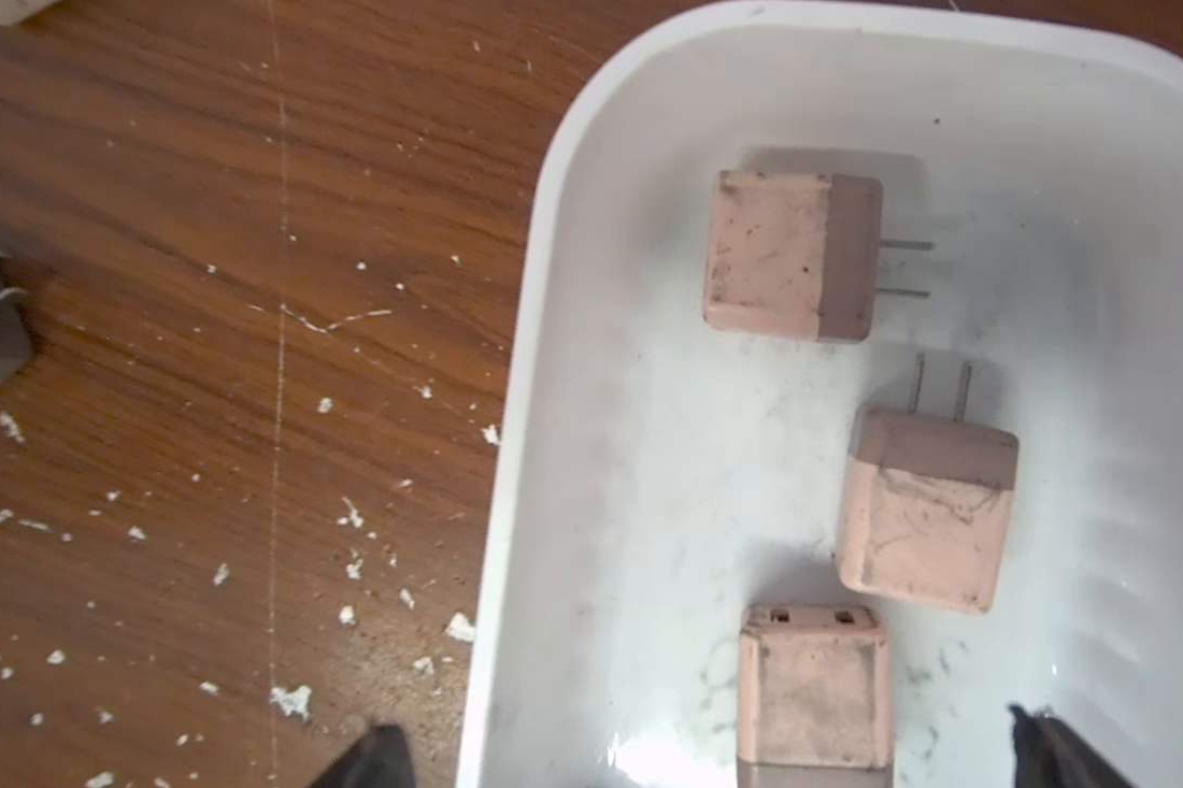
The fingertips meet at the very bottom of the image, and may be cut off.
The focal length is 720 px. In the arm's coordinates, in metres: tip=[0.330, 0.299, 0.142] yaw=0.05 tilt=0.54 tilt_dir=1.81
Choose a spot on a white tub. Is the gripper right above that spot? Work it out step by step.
White tub: at (1089, 180)
Where the gripper would land: (734, 567)
Gap right in the picture ~ 0.096 m
Gap up in the picture ~ 0.103 m
Picture right, in the arm's axes = (cos(yaw), sin(yaw)) = (cos(0.05), sin(0.05)) = (0.999, 0.050)
Picture up, in the arm's axes = (-sin(yaw), cos(yaw)) = (-0.050, 0.999)
Move = gap right * picture right + gap up * picture up = 0.096 * (0.999, 0.050) + 0.103 * (-0.050, 0.999) = (0.091, 0.108) m
Target = tip + move = (0.330, 0.299) + (0.091, 0.108) = (0.421, 0.407) m
Length of the move = sqrt(0.091**2 + 0.108**2) = 0.141 m
Lined up (within 0.02 m)? 0.141 >= 0.02, so no
